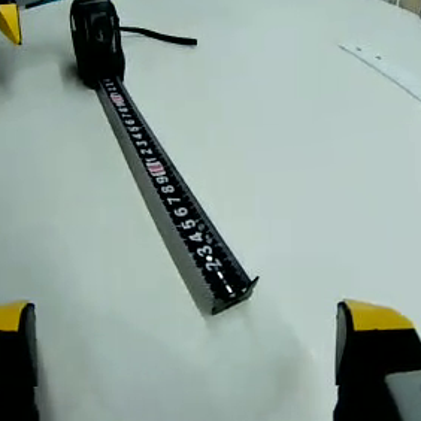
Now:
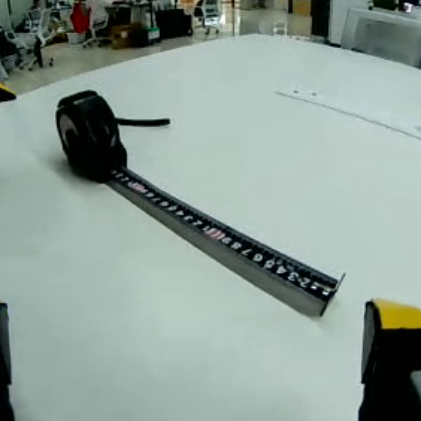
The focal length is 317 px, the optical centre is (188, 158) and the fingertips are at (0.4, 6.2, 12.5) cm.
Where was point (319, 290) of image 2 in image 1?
[223, 282]
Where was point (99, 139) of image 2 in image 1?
[91, 42]
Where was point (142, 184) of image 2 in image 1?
[124, 97]
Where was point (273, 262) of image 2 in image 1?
[195, 223]
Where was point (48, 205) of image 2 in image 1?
[37, 98]
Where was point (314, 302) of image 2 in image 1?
[207, 294]
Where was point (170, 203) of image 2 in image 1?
[136, 123]
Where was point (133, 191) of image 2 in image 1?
[111, 103]
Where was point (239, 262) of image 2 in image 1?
[161, 210]
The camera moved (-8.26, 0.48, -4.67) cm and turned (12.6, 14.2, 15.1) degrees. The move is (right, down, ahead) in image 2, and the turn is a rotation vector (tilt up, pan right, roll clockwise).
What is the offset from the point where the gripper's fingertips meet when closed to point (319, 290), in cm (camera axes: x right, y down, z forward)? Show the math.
Match in image 1: (223, 282)
Lens distortion: too large to triangulate
Estimated depth ~ 18.1 cm
Right of the camera ~ 8.5 cm
Down from the camera ~ 8.6 cm
From the fingertips = (right, down, depth) - fingertips = (8.5, 8.6, 18.1) - (0.4, 6.2, 12.5) = (8.1, 2.4, 5.6) cm
Between the fingers? no
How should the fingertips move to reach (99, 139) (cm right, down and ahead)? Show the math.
Match in image 1: (91, 42)
Lens distortion: noticeable, but triangulation still works here
Without the rotation = (91, 42) rotated by (-12.6, -14.2, -15.1) degrees = (-17, 148)
Shift in x = -17 - 99 = -116 px
Pixels from centre = -17 - 188 = -205 px
Depth = (focal length * move right - pixels from centre * move ahead) / shift = (317 * (-8.26) - (-205) * (-4.67)) / (-116) = (-2618.42 - 957.35) / (-116) = -3575.77 / (-116) = 30.8 cm
Right of the camera ~ -9.0 cm
Down from the camera ~ -1.9 cm
From the fingertips = (right, down, depth) - fingertips = (-9.0, -1.9, 30.8) - (0.4, 6.2, 12.5) = (-9.4, -8.1, 18.3) cm
Between the fingers? no
